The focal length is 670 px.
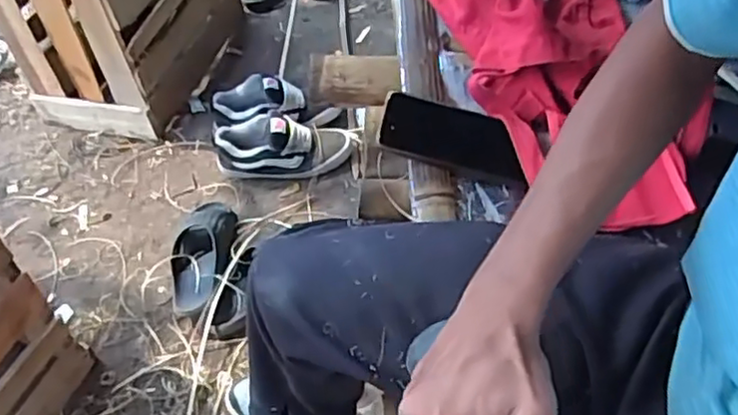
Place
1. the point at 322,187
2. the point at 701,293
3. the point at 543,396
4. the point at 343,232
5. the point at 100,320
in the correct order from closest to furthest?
the point at 543,396 → the point at 701,293 → the point at 343,232 → the point at 100,320 → the point at 322,187

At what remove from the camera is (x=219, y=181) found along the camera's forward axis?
1.358 meters

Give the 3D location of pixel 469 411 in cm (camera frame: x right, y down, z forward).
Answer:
(5.6, 11.3, 37.0)

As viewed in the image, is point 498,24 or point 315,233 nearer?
point 315,233

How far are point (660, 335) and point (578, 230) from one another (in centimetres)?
14.0

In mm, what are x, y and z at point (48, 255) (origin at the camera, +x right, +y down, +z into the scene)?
(-625, 94, 1297)

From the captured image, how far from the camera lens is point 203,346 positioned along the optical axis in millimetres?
1135

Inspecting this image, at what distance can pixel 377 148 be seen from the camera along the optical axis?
68.8 cm

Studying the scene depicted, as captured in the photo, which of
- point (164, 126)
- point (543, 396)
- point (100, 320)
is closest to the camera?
point (543, 396)

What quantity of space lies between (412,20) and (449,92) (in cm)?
11.0

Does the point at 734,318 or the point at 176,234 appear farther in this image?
the point at 176,234

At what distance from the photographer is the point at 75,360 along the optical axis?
111.2 centimetres

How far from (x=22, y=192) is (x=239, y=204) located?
48.8 cm

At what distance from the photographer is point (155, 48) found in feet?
4.951

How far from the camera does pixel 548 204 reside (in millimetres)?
414

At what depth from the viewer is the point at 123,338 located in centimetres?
116.5

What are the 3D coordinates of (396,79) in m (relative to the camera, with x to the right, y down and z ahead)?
(0.032, -0.149, 0.773)

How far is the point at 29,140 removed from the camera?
1483 mm

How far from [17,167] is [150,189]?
0.331 meters

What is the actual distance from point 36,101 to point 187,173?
414 millimetres

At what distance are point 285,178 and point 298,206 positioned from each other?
0.250 feet

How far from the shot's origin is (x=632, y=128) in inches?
16.61

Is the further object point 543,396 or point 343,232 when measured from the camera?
point 343,232
